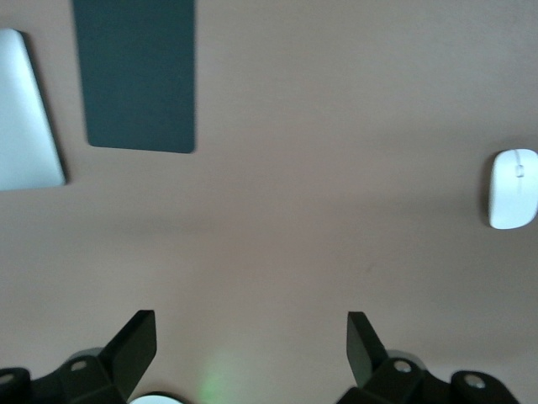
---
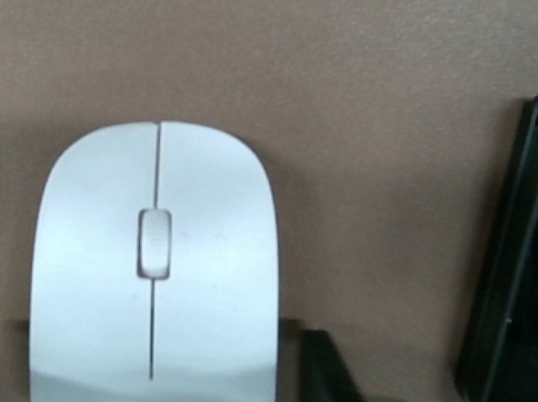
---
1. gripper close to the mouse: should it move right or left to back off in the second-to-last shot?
Left
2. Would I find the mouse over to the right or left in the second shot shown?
Left
